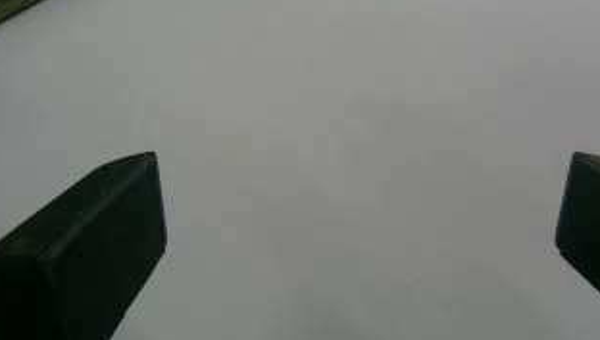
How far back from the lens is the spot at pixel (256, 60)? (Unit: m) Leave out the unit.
0.300
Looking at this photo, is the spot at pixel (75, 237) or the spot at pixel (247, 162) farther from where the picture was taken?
spot at pixel (247, 162)
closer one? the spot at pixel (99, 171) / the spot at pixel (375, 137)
spot at pixel (99, 171)
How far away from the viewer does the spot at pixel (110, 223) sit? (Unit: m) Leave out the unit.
0.074
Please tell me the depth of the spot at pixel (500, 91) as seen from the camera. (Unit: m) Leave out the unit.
0.250
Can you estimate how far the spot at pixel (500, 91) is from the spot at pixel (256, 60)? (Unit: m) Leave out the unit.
0.166
